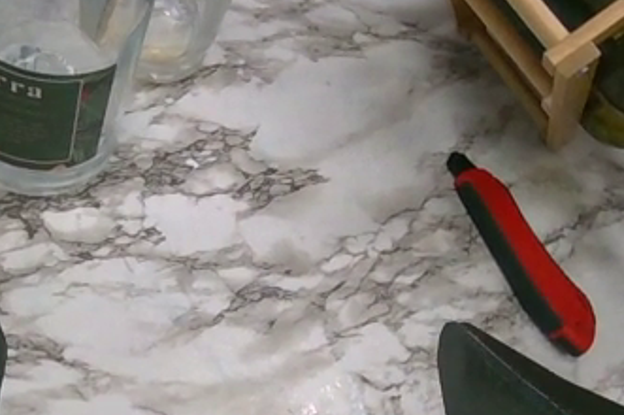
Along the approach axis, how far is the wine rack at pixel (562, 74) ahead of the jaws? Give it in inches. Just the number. 8.5
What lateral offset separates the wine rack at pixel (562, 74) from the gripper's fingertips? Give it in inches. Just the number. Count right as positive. 6.3
